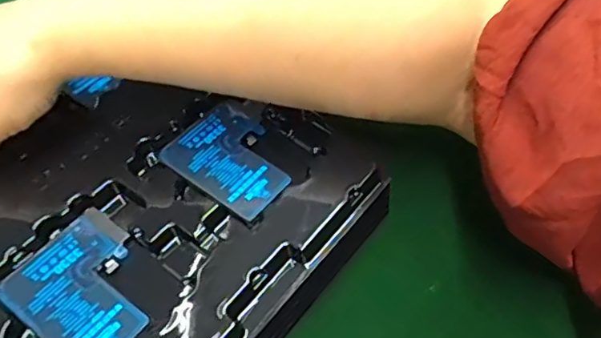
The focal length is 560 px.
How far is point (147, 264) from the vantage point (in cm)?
30.5

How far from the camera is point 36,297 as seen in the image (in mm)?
296

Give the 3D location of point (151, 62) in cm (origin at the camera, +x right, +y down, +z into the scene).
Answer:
(-7.2, -5.3, 28.9)

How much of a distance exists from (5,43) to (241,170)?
127 mm

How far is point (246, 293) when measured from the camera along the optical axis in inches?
11.11

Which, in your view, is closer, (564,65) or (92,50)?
(564,65)

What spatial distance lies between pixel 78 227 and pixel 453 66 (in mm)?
214

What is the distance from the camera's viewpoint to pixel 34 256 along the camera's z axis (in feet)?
1.034

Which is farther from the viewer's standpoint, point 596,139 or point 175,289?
point 175,289

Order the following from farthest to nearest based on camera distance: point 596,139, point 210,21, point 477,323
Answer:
point 477,323, point 210,21, point 596,139

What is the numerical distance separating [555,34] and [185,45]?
6.86 inches

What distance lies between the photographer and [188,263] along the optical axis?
0.995 ft

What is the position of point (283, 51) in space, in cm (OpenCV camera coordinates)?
(-0.8, -5.8, 27.6)

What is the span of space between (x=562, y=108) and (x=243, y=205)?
0.175m

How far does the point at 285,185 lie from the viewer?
0.319m

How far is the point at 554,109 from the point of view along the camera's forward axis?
0.228m

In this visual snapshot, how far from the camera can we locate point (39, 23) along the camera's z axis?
28.4 cm

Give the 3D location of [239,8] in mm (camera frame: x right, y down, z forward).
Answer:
(-28, -77, 271)

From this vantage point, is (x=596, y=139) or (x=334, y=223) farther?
(x=334, y=223)

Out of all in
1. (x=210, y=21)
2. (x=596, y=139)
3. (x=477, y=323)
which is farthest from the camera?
(x=477, y=323)

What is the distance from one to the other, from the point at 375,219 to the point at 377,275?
0.037 m

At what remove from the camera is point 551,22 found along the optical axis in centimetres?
23.0

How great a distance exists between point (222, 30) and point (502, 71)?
0.134 meters
